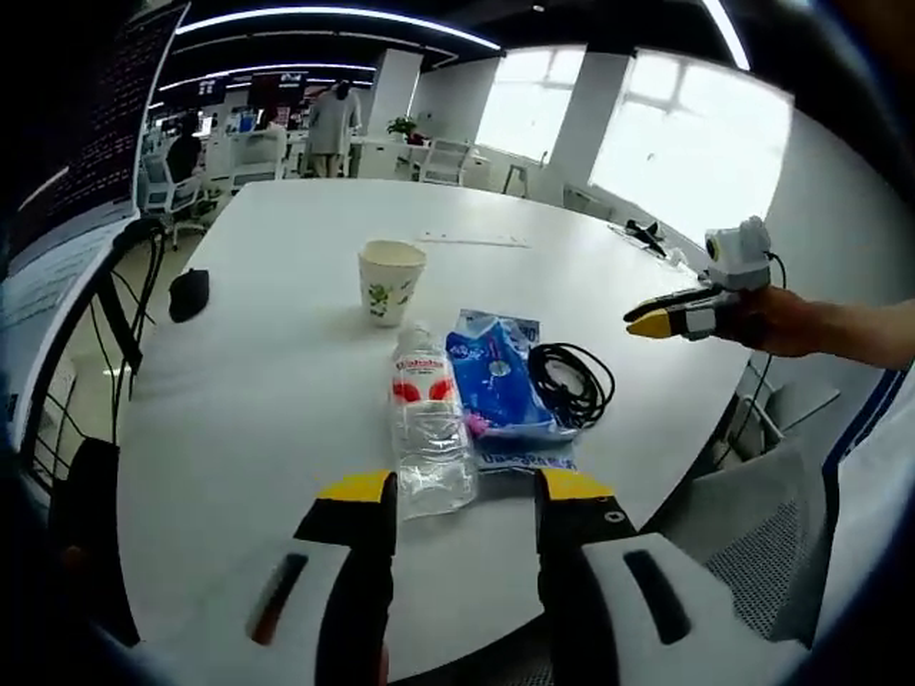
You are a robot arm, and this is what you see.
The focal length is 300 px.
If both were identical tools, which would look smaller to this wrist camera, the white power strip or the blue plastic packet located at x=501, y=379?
the white power strip
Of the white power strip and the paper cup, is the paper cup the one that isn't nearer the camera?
no
